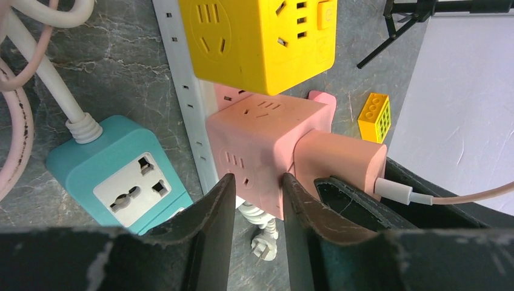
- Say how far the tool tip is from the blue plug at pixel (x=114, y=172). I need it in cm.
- The gap between the jaw tips and the blue plug at pixel (x=114, y=172) is about 7.5cm.
